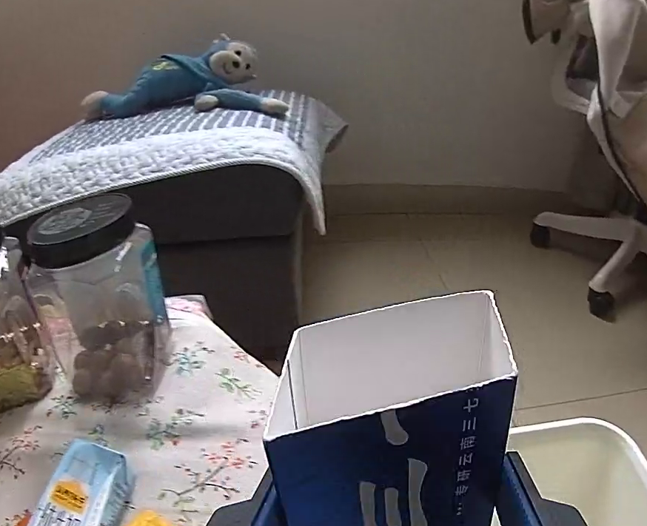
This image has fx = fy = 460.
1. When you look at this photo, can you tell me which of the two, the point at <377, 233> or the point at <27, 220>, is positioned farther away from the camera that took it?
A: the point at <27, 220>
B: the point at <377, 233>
B
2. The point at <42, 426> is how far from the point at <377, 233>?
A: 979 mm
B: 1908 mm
A
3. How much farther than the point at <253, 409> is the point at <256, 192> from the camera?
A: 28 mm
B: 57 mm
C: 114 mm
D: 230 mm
D
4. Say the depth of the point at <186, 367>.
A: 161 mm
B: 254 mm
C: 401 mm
C
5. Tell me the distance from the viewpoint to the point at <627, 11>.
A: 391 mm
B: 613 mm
B
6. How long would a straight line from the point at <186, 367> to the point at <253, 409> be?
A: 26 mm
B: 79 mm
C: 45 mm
B
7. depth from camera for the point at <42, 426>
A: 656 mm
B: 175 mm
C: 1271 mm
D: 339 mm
D
